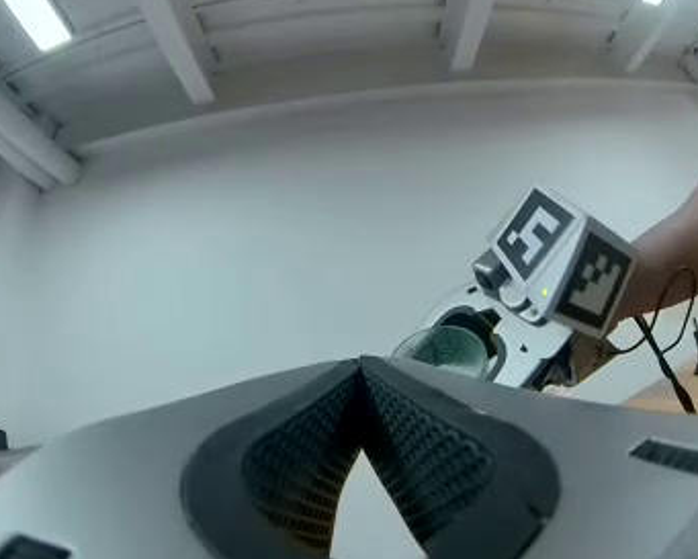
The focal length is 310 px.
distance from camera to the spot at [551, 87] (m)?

Looks like 1.52 meters.

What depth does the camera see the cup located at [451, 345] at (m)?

About 0.29 meters from the camera.

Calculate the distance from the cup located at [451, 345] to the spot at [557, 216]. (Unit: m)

I get 0.15 meters.

